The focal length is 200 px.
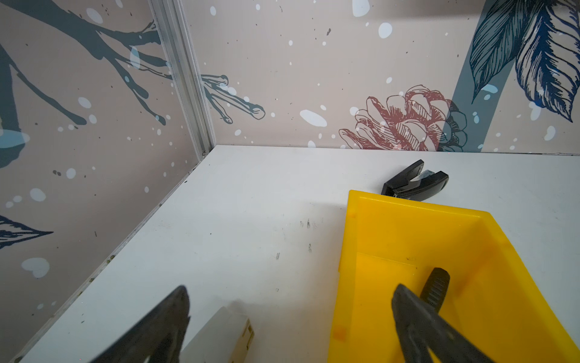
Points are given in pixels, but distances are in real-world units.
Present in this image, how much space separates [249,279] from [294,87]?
366mm

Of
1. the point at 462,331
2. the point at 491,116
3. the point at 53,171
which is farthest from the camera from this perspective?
the point at 491,116

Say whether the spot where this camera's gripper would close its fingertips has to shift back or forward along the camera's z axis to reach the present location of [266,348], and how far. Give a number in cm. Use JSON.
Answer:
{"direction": "forward", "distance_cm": 7.8}

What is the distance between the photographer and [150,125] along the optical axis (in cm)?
37.8

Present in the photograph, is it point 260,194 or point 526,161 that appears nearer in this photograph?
point 260,194

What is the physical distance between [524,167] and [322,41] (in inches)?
16.72

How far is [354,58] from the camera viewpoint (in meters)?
0.401

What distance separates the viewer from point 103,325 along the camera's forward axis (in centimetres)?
19.2

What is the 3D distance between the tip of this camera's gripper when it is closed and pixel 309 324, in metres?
0.119

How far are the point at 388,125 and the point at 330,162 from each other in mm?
166

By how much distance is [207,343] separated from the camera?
15.2cm

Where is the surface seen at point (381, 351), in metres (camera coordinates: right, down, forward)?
(0.076, 0.133, 0.165)

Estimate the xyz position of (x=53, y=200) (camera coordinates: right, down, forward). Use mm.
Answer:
(-284, 26, 245)

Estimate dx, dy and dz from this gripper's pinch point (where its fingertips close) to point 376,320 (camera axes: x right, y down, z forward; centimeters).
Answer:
(7.9, 6.9, 8.8)

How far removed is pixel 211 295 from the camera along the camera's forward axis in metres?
0.210

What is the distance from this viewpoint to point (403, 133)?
1.497ft

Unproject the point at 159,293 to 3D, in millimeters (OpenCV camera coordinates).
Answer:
(-136, 114, 214)

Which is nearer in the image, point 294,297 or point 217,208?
point 294,297

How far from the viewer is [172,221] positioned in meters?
0.295

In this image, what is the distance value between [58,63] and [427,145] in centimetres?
63.3

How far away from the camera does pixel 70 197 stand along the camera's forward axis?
0.262 meters

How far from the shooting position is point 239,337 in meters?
0.154

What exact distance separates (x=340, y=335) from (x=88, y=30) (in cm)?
43.1

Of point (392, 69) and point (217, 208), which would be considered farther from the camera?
point (392, 69)

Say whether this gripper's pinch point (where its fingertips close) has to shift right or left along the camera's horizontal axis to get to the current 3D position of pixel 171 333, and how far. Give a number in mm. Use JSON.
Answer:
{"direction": "left", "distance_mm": 46}

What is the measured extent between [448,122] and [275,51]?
391 mm

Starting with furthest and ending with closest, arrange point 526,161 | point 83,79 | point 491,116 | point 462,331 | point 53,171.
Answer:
point 491,116, point 526,161, point 83,79, point 53,171, point 462,331
